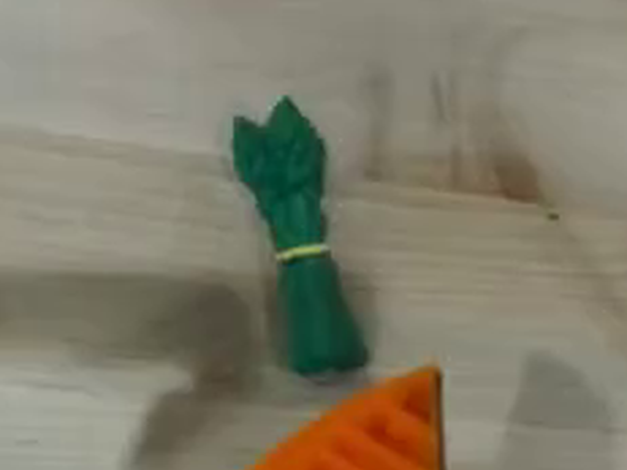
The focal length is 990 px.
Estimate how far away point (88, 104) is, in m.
0.359
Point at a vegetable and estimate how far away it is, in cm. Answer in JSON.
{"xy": [294, 273], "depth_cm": 36.2}
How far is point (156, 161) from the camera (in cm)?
36.6
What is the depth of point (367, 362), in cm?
38.4
